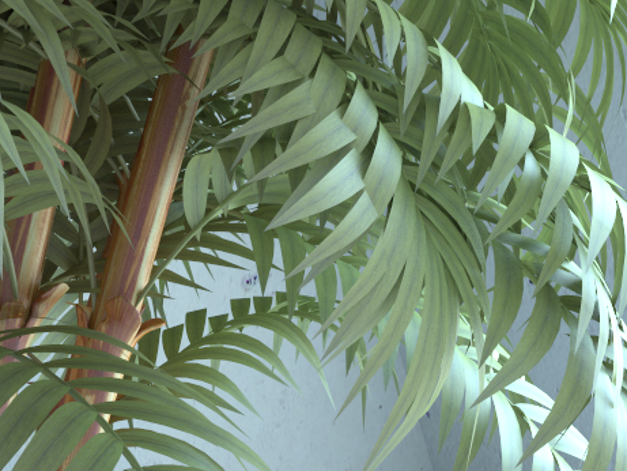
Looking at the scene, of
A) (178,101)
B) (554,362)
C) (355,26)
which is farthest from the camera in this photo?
(554,362)

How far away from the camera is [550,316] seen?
55cm

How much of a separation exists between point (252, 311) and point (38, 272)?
1523 mm

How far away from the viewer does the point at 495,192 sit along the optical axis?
203 centimetres

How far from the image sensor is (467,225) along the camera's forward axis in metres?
0.55

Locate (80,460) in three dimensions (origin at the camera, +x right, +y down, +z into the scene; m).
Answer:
(-0.10, 0.10, 0.52)

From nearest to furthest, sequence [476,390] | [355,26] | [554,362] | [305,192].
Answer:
[305,192], [355,26], [476,390], [554,362]

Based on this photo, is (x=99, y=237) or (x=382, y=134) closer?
(x=382, y=134)

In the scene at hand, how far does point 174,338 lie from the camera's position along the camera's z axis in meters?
0.83

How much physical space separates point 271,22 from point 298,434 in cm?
180

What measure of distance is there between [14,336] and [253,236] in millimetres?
143

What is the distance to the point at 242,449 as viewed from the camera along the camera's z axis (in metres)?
0.59

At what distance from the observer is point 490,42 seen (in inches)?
33.3

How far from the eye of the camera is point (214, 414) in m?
2.17

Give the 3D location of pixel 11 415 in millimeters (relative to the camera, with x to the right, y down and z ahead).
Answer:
(-131, 78, 533)

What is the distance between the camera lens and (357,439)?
2414 millimetres

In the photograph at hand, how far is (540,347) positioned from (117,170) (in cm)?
33

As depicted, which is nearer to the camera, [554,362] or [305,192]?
[305,192]

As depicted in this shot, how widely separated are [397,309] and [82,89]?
0.27 meters

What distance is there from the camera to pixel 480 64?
2.59 feet

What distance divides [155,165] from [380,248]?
0.77ft

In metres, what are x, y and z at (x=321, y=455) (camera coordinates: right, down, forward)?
(0.02, 0.43, 2.36)

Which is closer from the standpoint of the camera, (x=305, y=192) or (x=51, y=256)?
(x=305, y=192)
